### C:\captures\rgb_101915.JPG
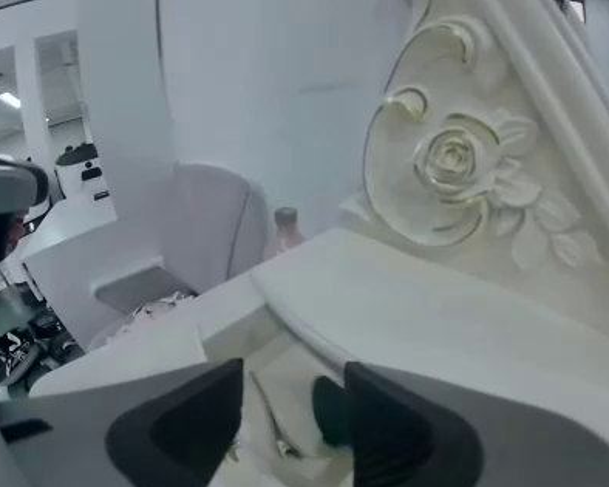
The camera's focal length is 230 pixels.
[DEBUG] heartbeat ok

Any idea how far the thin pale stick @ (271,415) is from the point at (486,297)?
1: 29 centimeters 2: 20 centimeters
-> 2
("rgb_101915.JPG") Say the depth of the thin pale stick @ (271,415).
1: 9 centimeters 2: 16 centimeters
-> 2
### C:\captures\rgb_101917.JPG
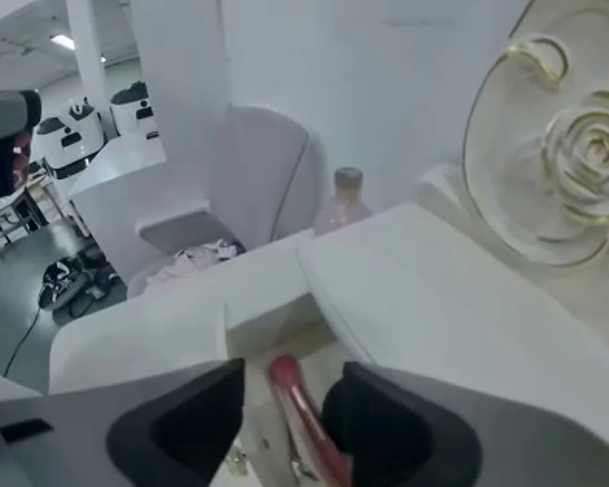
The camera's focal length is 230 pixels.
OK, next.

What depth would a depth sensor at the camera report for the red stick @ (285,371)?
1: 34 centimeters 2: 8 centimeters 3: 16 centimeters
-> 3
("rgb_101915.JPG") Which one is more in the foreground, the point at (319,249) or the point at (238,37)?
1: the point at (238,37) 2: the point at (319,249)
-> 2
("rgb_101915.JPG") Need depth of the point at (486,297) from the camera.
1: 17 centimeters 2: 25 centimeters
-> 1
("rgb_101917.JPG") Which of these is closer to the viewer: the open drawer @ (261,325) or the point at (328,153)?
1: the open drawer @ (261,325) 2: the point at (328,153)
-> 1
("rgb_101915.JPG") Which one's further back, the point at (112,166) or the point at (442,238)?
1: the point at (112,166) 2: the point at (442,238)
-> 1
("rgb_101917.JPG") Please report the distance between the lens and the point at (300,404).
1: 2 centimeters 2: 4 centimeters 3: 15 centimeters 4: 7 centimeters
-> 3
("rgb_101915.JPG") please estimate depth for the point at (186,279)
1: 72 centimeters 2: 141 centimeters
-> 1
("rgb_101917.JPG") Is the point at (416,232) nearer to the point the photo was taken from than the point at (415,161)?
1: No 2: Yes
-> 2
